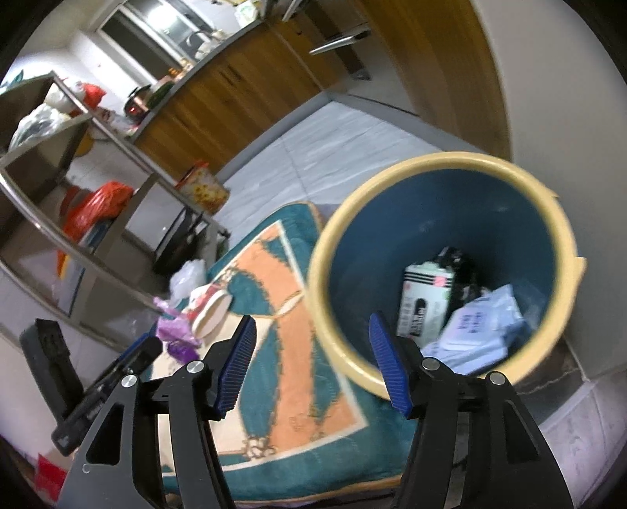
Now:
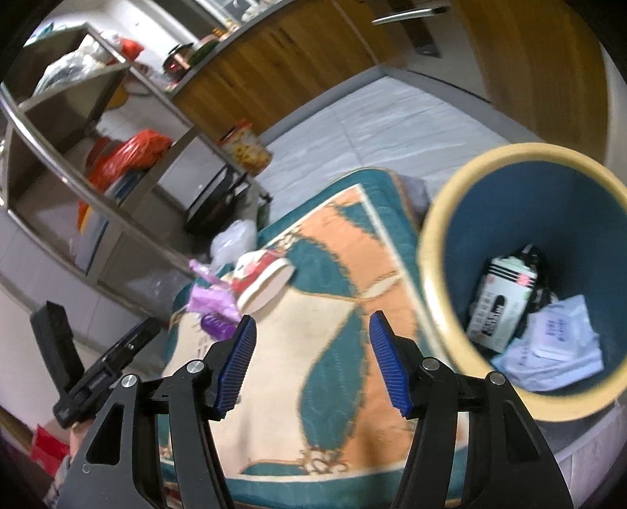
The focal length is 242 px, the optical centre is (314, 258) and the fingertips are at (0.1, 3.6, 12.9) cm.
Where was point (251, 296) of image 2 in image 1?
[200, 323]
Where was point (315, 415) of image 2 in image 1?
[250, 410]
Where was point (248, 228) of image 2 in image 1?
[196, 267]
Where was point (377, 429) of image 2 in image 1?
[291, 416]
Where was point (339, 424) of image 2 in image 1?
[265, 415]
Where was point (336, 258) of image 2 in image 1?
[260, 285]
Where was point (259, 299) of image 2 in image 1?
[209, 324]
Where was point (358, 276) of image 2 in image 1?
[275, 298]
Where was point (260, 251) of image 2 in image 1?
[206, 285]
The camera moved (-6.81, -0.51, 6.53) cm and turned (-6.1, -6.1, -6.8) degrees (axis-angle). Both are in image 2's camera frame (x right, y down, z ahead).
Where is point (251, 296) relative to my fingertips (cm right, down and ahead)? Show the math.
Same point in image 1: (200, 323)
Lens distortion: too large to triangulate
Depth by eye: about 29.7 cm
Right of the camera: about -7.9 cm
Down from the camera: about 4.8 cm
Offset = (right, down, depth) - fingertips = (-7.9, 4.8, 29.7) - (0.1, 3.6, 12.9) = (-8.0, 1.2, 16.8) cm
Would the fingertips close on that exact spot? no
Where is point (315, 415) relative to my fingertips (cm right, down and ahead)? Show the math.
Same point in image 1: (250, 410)
Lens distortion: too large to triangulate
Depth by eye: about 19.1 cm
Right of the camera: about 0.1 cm
Down from the camera: about 14.6 cm
Offset = (right, down, depth) - fingertips = (0.1, 14.6, 19.1) - (0.1, 3.6, 12.9) = (0.0, 11.0, 6.2) cm
Would the fingertips close on that exact spot? no
